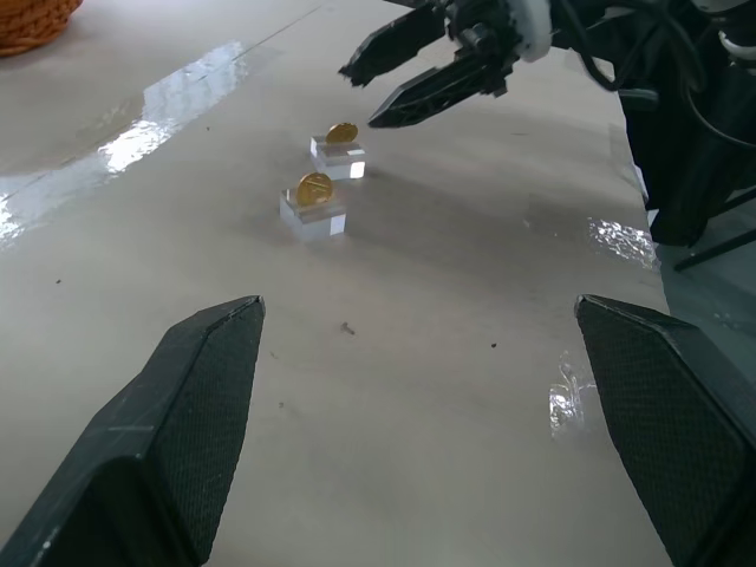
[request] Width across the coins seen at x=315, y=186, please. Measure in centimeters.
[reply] ~2 centimeters
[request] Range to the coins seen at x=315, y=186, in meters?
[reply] ~0.26 meters
